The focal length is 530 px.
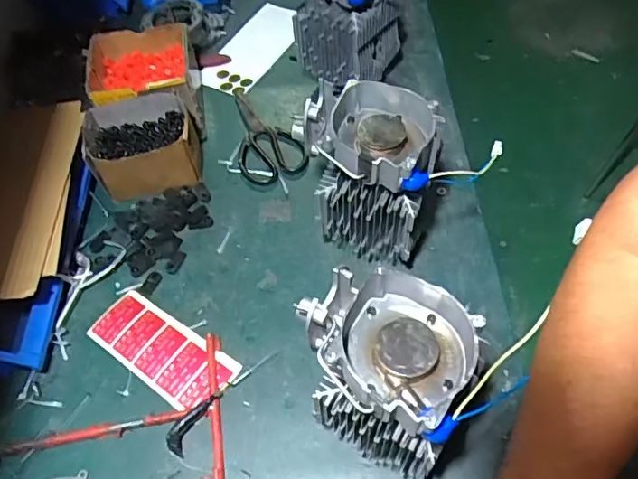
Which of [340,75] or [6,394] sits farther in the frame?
[340,75]

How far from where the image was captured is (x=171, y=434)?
575 millimetres

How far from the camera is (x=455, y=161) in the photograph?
79.6 centimetres

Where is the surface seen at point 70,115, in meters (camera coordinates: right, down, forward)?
(-0.349, -0.175, 0.746)

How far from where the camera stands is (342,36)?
743 mm

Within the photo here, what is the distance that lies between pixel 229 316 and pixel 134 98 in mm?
347

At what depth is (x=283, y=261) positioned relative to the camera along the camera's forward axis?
28.05 inches

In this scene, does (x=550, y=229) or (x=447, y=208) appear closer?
(x=447, y=208)

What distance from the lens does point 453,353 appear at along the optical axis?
459 millimetres

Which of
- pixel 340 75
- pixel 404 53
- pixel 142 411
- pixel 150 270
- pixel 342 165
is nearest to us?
pixel 342 165

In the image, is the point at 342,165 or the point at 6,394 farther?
the point at 6,394

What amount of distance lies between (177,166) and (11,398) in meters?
0.35

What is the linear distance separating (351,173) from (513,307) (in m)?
0.97

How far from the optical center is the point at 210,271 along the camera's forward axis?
710 millimetres

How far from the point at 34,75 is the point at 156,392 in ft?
2.11

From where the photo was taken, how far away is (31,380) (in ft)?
2.08

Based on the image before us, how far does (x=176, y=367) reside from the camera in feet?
2.08

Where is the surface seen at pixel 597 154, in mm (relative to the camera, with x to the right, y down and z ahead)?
(880, -269, 1672)

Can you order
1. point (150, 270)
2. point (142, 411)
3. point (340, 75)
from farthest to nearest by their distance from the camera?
point (340, 75) → point (150, 270) → point (142, 411)

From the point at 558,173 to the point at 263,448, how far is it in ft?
4.60

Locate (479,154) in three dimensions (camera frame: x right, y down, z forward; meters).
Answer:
(0.547, -0.288, 1.807)

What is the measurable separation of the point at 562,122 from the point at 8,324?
182.4cm

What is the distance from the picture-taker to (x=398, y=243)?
0.63 metres
